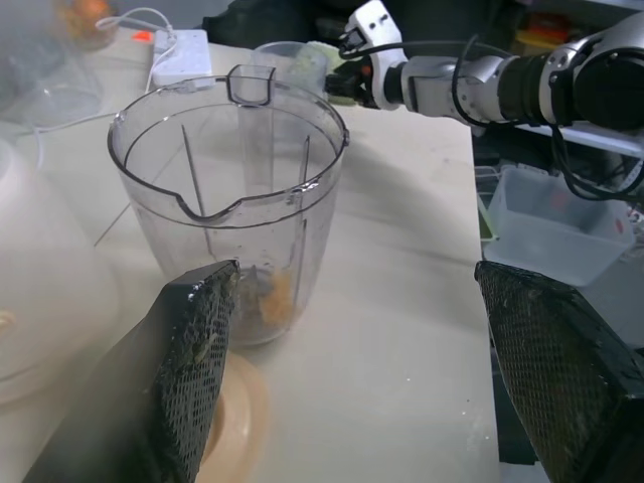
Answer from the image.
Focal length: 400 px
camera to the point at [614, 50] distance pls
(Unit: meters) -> 0.259
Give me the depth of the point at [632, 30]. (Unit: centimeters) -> 26.3
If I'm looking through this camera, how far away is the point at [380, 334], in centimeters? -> 33.8
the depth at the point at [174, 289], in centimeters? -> 7.4
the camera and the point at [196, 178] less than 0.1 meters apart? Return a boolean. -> False
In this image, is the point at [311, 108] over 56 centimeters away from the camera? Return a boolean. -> False
